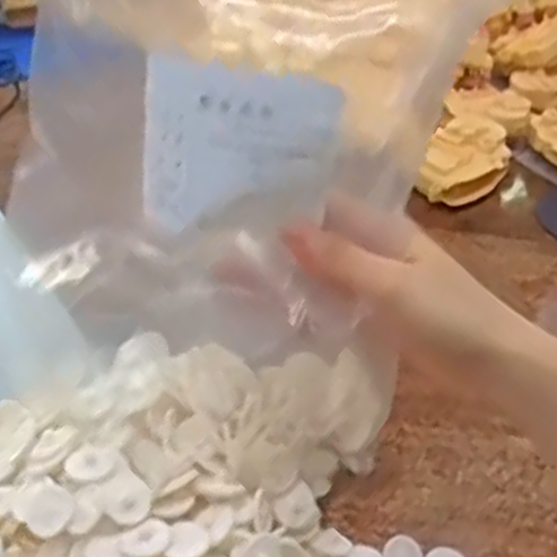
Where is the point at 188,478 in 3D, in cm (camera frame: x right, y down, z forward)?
(-4.2, 9.4, 41.0)

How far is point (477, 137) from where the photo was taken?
2.326 ft

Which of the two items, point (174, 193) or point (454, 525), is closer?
point (174, 193)

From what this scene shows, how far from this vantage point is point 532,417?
383 mm

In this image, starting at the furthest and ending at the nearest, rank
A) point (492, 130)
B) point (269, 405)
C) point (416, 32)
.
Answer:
point (492, 130) → point (269, 405) → point (416, 32)

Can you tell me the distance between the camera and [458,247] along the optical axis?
0.643 meters

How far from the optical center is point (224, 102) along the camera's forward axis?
0.377 metres

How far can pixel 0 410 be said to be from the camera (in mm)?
476

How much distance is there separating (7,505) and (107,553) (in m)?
0.060

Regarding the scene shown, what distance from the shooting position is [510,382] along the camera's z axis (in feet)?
1.248

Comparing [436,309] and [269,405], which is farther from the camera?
[269,405]

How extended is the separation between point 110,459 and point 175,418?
56mm

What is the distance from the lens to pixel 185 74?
0.386 metres

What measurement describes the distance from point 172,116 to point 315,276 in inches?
3.90

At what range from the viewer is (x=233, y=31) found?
376 mm

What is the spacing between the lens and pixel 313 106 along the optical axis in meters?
0.375

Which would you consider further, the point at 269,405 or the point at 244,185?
the point at 269,405

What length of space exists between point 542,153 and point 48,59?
465 millimetres

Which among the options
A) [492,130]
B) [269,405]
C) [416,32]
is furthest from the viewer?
[492,130]

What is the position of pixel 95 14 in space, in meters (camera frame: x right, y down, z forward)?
(-0.083, -0.120, 0.386)

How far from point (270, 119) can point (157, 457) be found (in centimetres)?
17.4

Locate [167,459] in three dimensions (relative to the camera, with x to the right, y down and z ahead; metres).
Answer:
(-0.054, 0.088, 0.424)

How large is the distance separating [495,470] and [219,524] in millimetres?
169
